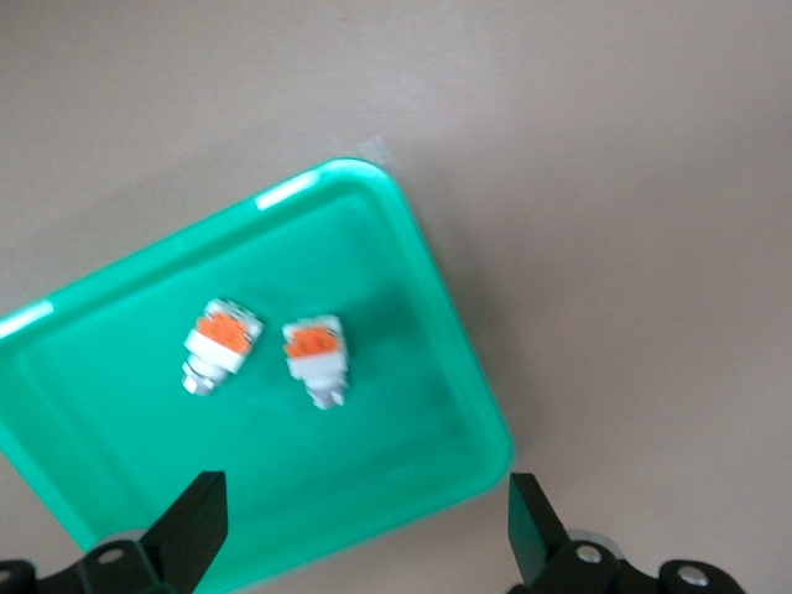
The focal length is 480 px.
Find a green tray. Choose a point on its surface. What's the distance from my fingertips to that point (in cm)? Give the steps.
Where the fingertips would meet: at (369, 483), depth ≈ 16.4 cm
Green tray: at (103, 430), depth ≈ 36.1 cm
Forward = object depth - fingertip depth = 36.1 - 16.4 = 19.7 cm
Right of the fingertips ≈ -21.5 cm
Down from the fingertips ≈ 3.5 cm
Straight-line distance = √(forward² + right² + down²) = √(19.7² + (-21.5)² + 3.5²) = 29.4 cm
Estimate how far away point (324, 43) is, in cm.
29.5
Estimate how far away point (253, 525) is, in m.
0.390
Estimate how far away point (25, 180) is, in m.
0.311
